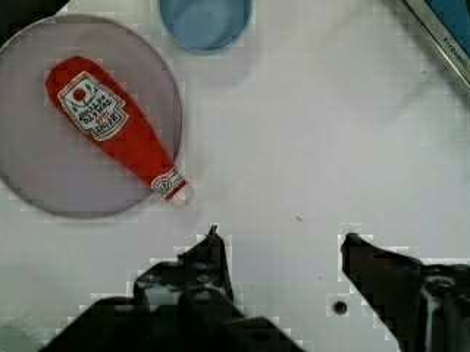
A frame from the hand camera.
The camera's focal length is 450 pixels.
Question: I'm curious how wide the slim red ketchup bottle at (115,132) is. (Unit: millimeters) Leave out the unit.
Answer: 62

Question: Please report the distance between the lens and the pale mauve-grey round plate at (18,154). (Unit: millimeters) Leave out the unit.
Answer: 524

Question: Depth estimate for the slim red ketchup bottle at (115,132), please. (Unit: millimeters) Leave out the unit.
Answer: 509

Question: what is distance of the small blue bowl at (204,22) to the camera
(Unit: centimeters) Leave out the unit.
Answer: 54.6

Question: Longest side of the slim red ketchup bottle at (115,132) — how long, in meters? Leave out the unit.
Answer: 0.214

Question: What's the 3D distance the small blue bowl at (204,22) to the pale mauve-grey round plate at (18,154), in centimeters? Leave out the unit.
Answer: 26.9

